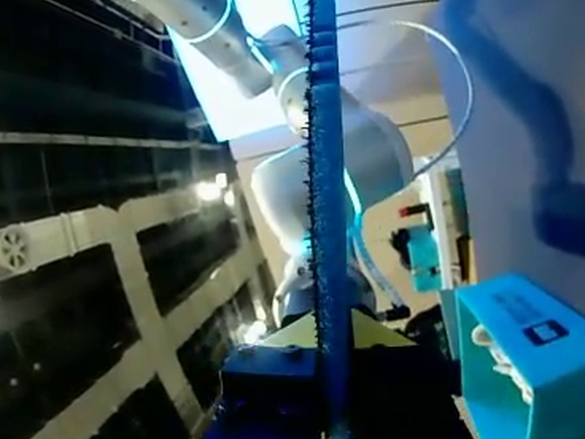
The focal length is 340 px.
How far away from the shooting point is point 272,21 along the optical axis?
1400 millimetres

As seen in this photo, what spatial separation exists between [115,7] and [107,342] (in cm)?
476.1

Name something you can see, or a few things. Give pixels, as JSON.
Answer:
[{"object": "insole", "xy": [320, 177]}]

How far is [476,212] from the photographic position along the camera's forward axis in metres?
0.791

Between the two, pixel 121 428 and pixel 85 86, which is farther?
pixel 85 86

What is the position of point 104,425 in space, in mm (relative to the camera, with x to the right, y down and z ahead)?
(-2330, 2503, 3009)

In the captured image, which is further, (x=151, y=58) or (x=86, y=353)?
(x=151, y=58)

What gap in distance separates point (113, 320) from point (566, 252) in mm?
4428

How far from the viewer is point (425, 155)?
6.947ft

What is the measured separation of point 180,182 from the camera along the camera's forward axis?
519.7 cm

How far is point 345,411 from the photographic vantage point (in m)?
0.079

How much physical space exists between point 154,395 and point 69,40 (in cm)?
484.4

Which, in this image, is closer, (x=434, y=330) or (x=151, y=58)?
(x=434, y=330)

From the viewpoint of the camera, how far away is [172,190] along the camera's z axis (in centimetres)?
502.3

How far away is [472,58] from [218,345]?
5.687m

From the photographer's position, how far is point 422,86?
6.388ft

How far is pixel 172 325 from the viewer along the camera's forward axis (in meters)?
4.568

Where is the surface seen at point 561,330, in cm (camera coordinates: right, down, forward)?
(35.6, 16.6, 33.1)
